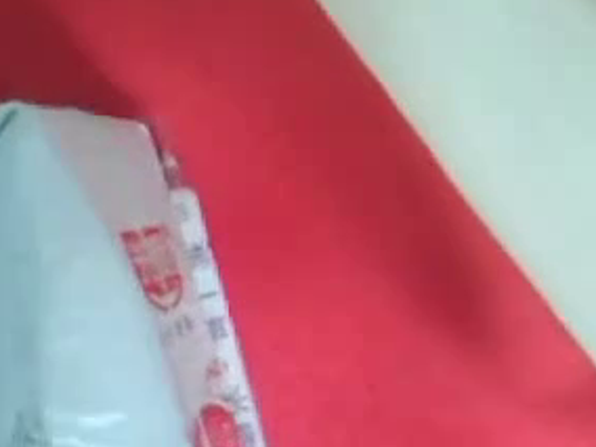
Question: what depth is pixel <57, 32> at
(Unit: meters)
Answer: Roughly 0.143 m.

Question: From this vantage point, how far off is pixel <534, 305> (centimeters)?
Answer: Close to 15.0 cm.

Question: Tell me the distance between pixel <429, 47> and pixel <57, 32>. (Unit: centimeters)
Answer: That's roughly 5.6 cm.

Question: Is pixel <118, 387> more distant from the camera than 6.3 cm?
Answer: yes

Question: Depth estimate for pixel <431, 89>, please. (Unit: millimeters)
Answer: It's 158 mm away.

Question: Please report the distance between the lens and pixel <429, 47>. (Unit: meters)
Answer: I'd say 0.158 m.

